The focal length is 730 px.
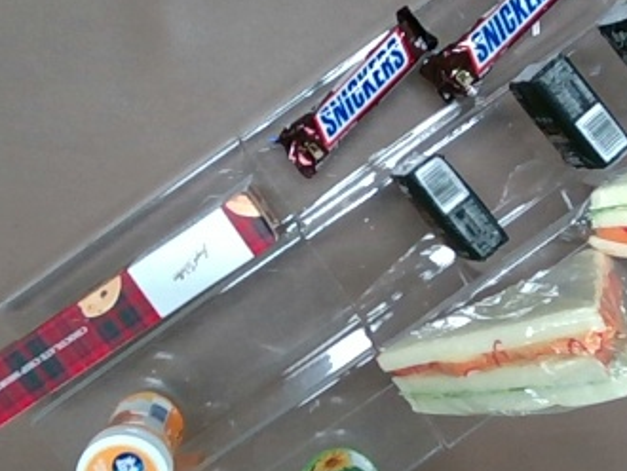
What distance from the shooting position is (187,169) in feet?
1.904

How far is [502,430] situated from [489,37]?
319mm

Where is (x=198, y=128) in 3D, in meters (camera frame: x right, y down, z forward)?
(-0.090, -0.084, 0.578)

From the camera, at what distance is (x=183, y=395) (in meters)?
0.597

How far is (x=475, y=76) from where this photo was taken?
1.783ft

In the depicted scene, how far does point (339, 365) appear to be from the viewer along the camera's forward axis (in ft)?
1.953

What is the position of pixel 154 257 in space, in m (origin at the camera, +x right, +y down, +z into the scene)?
(-0.103, 0.014, 0.478)

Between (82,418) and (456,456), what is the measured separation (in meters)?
0.310

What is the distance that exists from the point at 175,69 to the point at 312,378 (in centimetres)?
27.0

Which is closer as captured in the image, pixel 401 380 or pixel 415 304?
pixel 401 380

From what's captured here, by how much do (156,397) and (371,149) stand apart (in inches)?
9.78

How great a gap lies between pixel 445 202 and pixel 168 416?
23.5 cm

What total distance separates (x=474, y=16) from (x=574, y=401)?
327mm

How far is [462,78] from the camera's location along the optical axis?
546 millimetres

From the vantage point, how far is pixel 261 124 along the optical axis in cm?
57.6

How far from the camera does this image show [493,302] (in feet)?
1.398

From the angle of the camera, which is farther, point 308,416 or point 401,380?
point 308,416

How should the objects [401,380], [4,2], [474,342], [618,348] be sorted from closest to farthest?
1. [618,348]
2. [474,342]
3. [401,380]
4. [4,2]

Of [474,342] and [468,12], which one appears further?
[468,12]

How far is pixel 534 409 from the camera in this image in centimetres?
38.6

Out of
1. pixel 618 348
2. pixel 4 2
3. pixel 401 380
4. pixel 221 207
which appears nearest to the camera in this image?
pixel 618 348

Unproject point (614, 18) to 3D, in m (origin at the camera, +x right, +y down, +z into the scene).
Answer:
(0.202, -0.146, 0.486)

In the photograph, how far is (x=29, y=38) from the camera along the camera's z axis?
1.868ft
